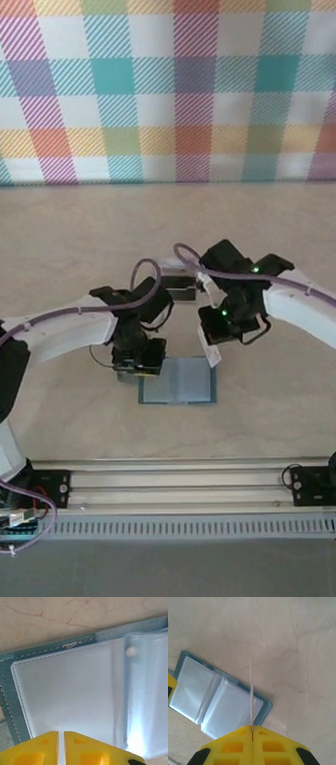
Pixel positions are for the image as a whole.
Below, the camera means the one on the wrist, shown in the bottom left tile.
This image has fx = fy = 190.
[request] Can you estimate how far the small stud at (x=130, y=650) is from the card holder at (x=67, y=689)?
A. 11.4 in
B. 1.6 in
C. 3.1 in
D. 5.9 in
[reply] B. 1.6 in
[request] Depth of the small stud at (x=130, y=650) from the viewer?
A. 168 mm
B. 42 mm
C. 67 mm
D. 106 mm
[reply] D. 106 mm
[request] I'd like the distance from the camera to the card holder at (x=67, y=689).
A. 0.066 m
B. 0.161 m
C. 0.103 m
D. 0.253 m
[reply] C. 0.103 m
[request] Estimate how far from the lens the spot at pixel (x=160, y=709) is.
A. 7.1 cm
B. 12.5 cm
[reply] B. 12.5 cm
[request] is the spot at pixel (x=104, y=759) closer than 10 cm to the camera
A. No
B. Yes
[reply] B. Yes
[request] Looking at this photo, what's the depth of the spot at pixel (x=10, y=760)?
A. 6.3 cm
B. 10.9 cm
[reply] A. 6.3 cm
